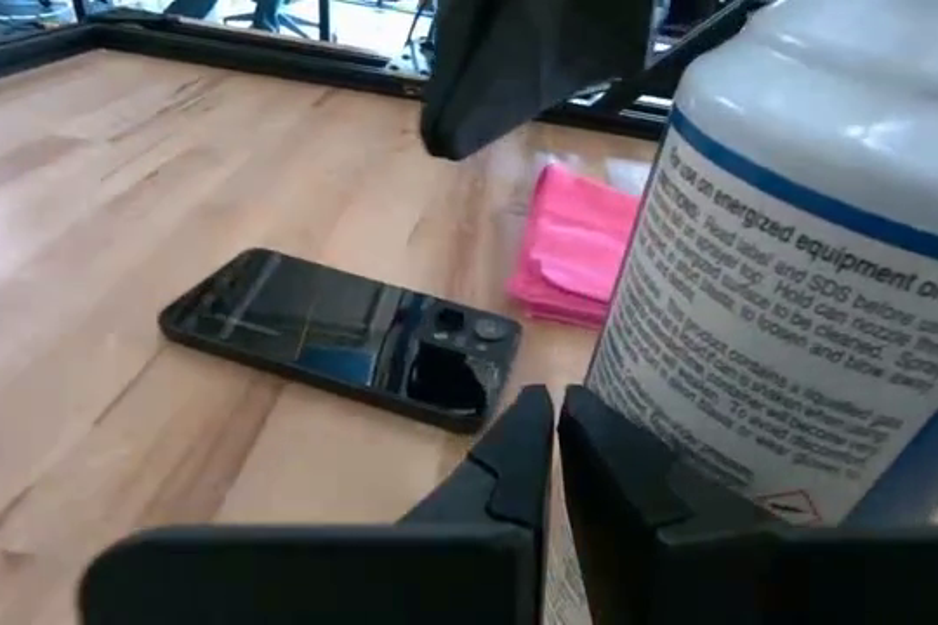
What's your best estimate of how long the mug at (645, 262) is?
no mug in this image

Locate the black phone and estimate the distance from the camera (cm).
(339, 334), 25.3 cm

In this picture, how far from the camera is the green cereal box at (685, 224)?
not in the image

